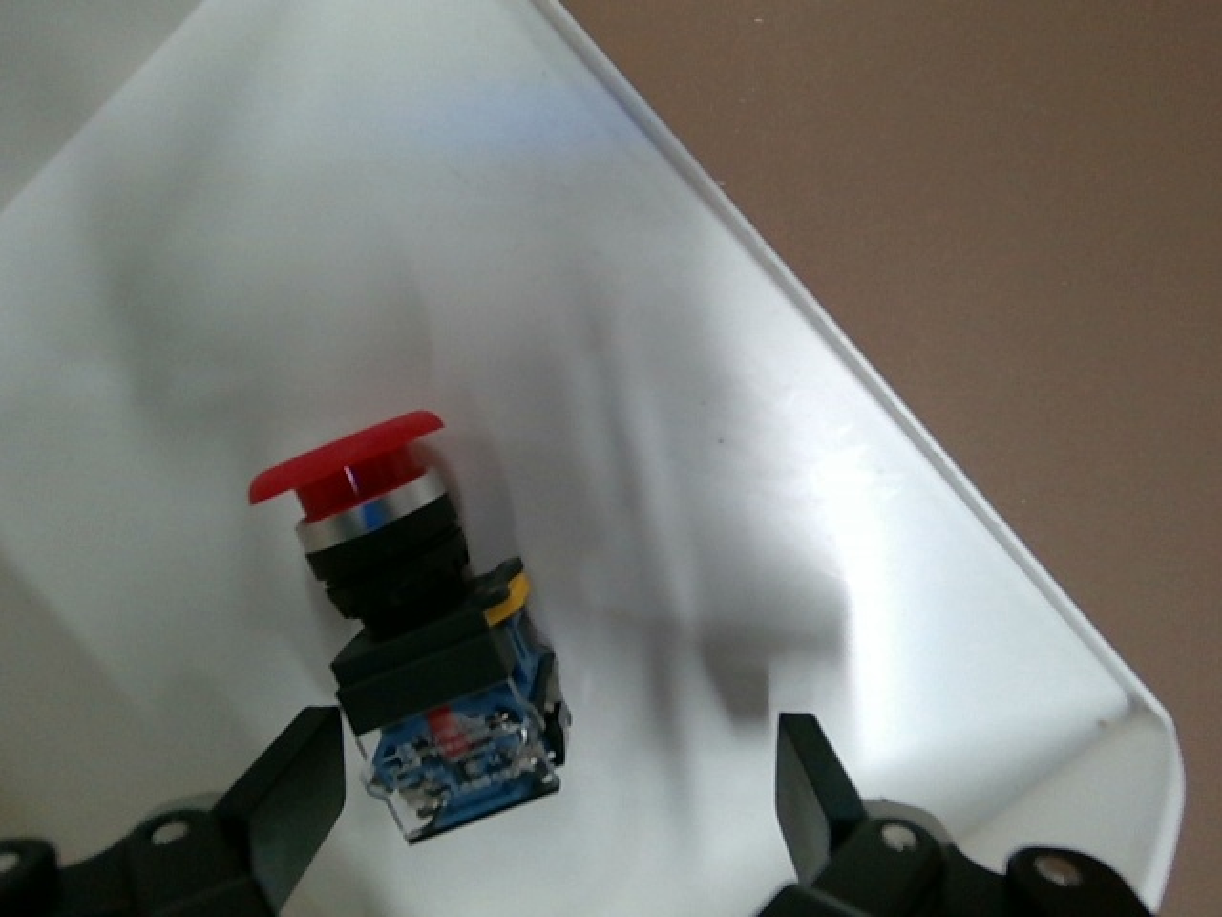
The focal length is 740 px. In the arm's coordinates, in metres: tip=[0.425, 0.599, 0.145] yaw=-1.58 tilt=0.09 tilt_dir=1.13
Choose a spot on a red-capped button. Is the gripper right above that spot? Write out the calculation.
Red-capped button: pixel (394, 574)
Where the gripper would land: (567, 730)
Error right in the image ≈ -0.029 m
Error up in the image ≈ 0.041 m
Image right, in the arm's axes = (cos(yaw), sin(yaw)) = (cos(-1.58), sin(-1.58)) = (-0.009, -1.000)
Image up, in the arm's axes = (-sin(yaw), cos(yaw)) = (1.000, -0.009)
Move = error right × image right + error up × image up = -0.029 × (-0.009, -1.000) + 0.041 × (1.000, -0.009) = (0.041, 0.029) m
Goal = tip + move = (0.425, 0.599) + (0.041, 0.029) = (0.466, 0.628) m
Distance to move = √(0.041² + 0.029²) = 0.050 m
Lined up (within 0.02 m)? 0.050 ≥ 0.02, so no
